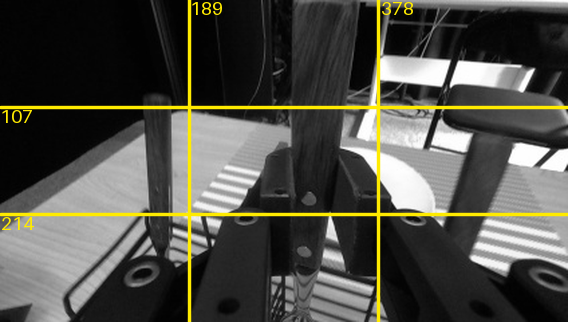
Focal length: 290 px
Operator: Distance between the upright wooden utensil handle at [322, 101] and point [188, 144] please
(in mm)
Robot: 500 millimetres
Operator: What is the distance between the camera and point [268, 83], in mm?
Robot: 1644 millimetres
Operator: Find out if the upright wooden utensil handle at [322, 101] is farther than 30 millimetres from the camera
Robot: yep
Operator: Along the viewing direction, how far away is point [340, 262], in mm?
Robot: 324 millimetres
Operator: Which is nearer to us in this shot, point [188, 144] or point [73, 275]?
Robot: point [73, 275]
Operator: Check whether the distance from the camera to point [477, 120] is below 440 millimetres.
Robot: nope
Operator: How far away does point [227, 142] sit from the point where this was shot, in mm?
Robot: 538 millimetres
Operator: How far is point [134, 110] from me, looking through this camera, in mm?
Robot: 1451 millimetres
